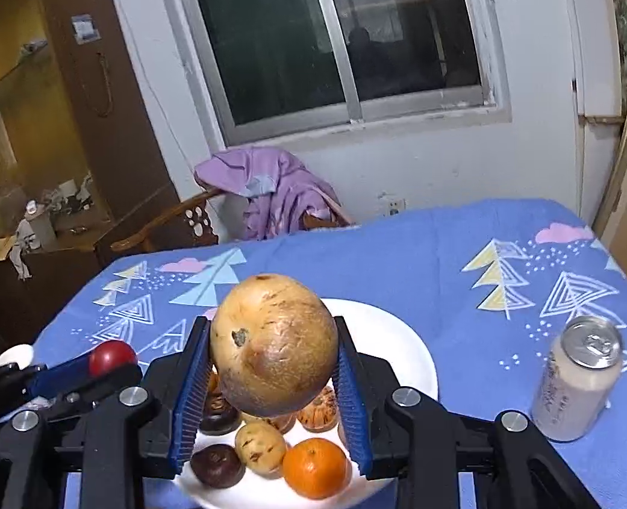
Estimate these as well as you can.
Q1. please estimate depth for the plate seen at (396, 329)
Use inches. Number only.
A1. 14.0

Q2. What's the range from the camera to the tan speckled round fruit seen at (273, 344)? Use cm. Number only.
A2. 9.5

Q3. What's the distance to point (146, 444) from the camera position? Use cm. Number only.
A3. 6.6

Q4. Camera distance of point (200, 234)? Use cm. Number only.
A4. 125.3

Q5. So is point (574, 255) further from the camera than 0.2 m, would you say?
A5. yes

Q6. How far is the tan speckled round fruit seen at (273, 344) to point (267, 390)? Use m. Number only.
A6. 0.013

